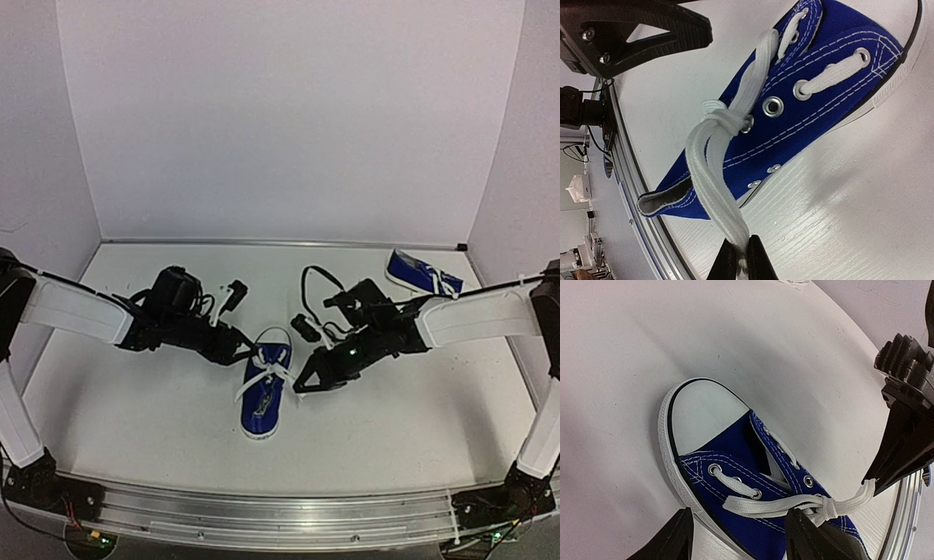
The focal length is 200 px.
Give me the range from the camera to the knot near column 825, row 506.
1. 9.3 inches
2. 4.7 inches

2

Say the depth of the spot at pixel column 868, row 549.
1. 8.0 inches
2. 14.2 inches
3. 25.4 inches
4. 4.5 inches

1

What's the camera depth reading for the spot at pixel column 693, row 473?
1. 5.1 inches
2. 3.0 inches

1

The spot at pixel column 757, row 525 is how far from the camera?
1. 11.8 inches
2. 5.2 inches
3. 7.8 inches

2

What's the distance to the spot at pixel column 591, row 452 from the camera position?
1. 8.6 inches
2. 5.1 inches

2

